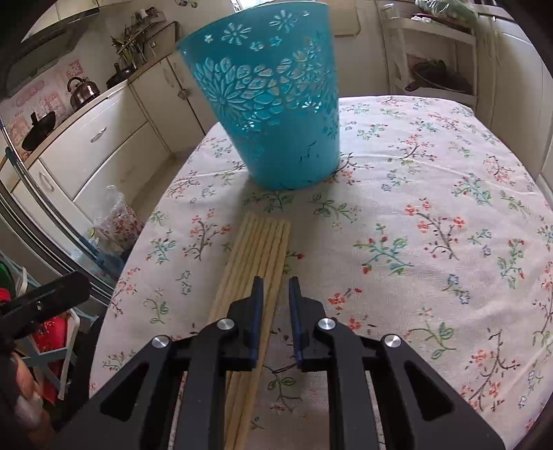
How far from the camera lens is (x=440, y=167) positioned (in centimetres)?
16.4

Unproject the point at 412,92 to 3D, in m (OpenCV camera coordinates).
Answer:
(0.464, -0.479, 0.498)

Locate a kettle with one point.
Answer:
(81, 92)

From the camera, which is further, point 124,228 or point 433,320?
point 124,228

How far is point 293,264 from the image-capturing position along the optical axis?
0.149m

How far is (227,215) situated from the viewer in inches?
7.96

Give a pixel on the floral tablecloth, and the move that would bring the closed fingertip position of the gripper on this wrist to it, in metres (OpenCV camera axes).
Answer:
(432, 208), offset (0.128, -0.056, 0.012)

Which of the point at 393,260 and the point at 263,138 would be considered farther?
the point at 263,138

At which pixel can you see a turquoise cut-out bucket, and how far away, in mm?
(269, 104), 129 mm

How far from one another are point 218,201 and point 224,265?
8.3 centimetres

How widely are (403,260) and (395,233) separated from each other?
24mm

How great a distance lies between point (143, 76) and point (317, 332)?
5.064 ft

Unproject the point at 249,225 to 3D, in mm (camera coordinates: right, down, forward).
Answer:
(-23, -6, 182)

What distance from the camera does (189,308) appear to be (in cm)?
14.6

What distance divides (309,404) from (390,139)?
268 millimetres

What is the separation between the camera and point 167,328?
13.8cm

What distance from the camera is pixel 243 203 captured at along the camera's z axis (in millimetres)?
206

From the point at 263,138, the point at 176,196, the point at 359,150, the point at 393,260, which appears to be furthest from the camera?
the point at 176,196

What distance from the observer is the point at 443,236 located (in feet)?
0.406

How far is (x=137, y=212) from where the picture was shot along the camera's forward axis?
1.150 meters
